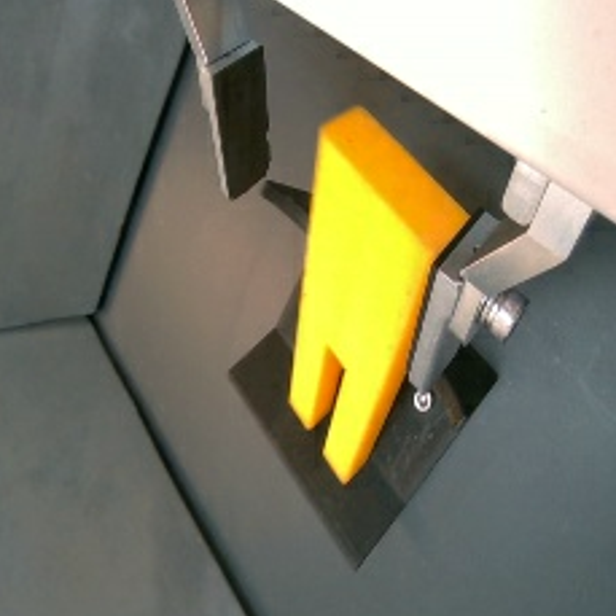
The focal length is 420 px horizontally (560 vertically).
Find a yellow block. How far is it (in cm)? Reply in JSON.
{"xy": [380, 221], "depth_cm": 13.5}
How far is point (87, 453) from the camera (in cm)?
36.6
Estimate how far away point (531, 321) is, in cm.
20.9
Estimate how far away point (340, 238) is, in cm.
15.6
